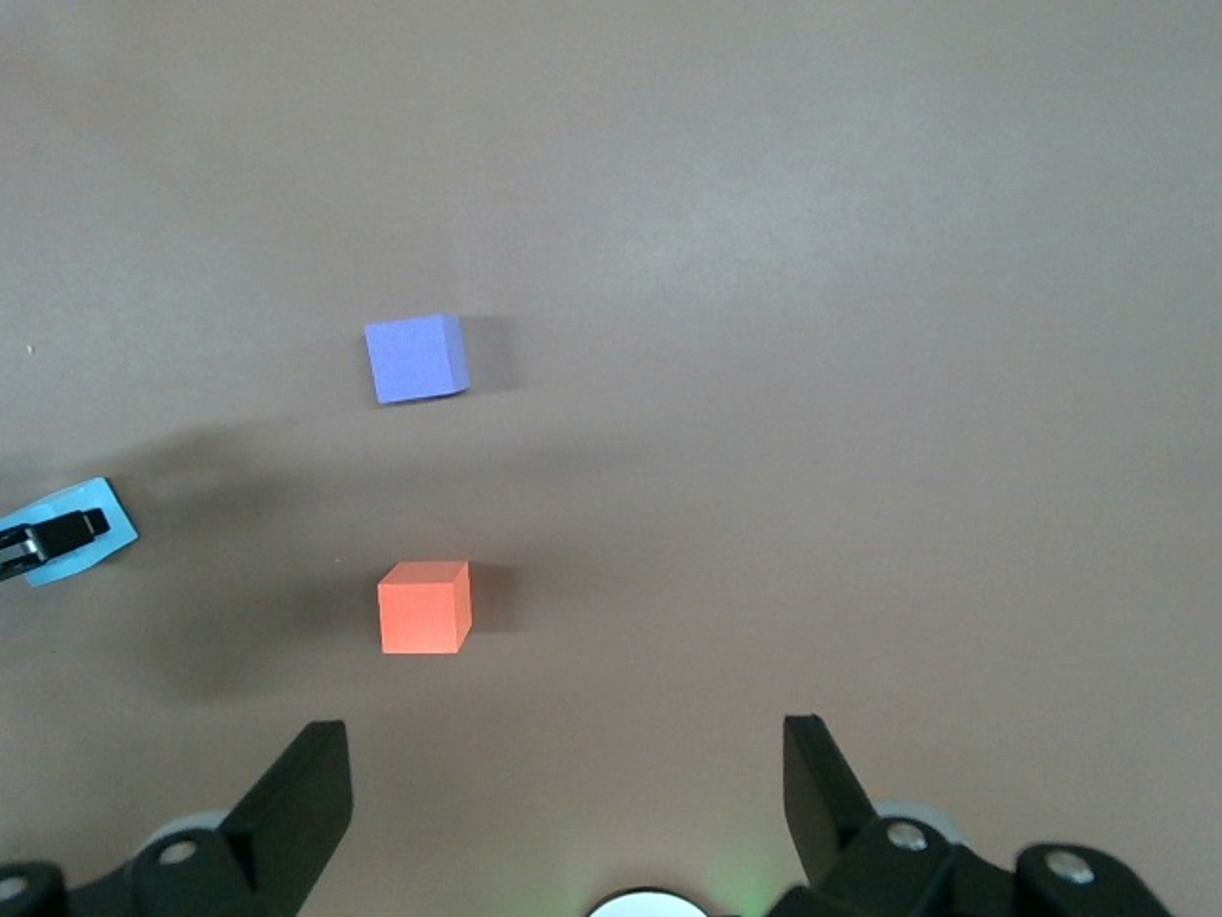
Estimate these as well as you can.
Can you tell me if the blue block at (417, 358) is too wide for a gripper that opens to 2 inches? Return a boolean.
True
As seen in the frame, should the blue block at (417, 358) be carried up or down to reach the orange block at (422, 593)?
Down
